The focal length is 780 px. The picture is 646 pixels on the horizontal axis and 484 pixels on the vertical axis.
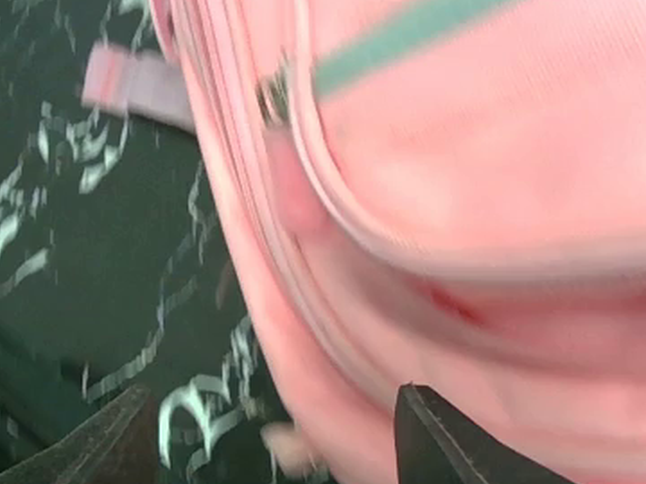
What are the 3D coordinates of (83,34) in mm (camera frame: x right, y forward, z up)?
(-109, 354, 93)

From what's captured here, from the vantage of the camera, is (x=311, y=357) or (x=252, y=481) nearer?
(x=311, y=357)

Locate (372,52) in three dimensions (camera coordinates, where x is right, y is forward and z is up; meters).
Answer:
(0.010, 0.162, 0.038)

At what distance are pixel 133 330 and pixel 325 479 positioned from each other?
9.9 cm

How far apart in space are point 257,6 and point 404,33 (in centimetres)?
6.9

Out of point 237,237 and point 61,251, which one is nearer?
point 237,237

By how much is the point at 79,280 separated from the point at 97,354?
3.3 centimetres

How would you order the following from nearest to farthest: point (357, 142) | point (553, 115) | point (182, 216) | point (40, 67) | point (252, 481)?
point (553, 115), point (357, 142), point (252, 481), point (182, 216), point (40, 67)

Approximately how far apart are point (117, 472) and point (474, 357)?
0.09 metres

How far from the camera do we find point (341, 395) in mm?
192

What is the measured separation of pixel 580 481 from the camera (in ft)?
0.54

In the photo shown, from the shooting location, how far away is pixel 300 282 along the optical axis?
19.8 centimetres

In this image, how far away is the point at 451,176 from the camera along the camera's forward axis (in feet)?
0.48

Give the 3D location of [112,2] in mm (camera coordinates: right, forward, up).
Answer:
(-95, 353, 107)

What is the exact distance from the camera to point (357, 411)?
0.618 ft

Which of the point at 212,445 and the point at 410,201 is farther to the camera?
the point at 212,445

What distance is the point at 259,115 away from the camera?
0.679ft

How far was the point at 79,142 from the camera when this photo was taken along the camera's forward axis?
340mm

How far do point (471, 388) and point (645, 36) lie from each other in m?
0.08

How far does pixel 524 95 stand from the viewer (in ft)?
0.46

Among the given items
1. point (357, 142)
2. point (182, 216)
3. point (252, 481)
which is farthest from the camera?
point (182, 216)

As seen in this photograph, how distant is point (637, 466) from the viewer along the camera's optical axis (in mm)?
160

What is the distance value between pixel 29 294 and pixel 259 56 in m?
0.18
